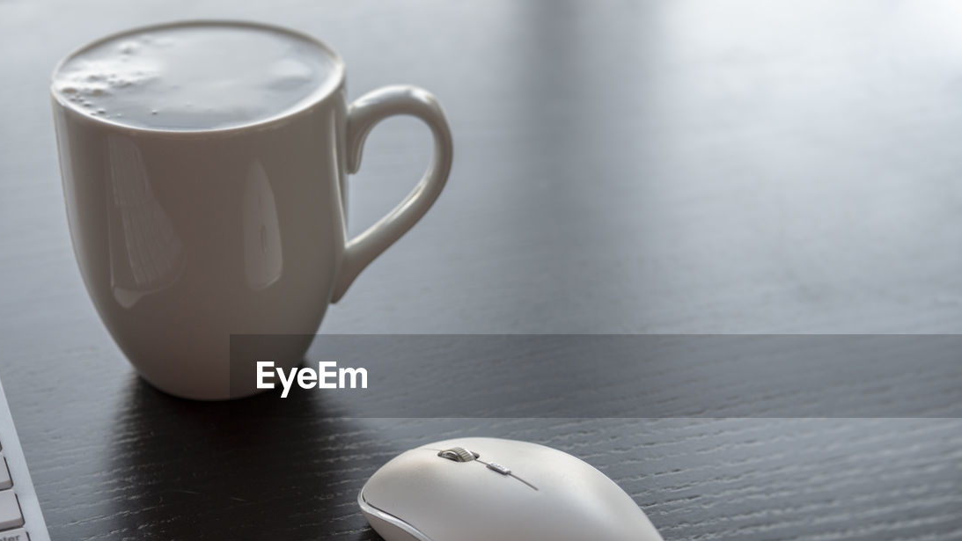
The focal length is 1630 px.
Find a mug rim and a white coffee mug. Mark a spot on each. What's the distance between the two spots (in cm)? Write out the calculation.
Mug rim: at (206, 132), depth: about 47.8 cm
White coffee mug: at (223, 201), depth: about 48.8 cm
Gap across the image: about 1.9 cm
Depth gap = 48.8 - 47.8 = 1.0 cm
Straight-line distance = sqrt(gap across the image^2 + depth gap^2) = sqrt(1.9^2 + 1.0^2) = 2.1 cm
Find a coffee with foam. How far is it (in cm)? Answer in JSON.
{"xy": [196, 76], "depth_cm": 51.5}
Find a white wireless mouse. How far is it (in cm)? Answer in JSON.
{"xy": [524, 537], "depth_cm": 44.2}
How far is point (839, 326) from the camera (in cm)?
57.4
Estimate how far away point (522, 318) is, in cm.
58.5
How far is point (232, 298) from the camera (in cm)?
50.8
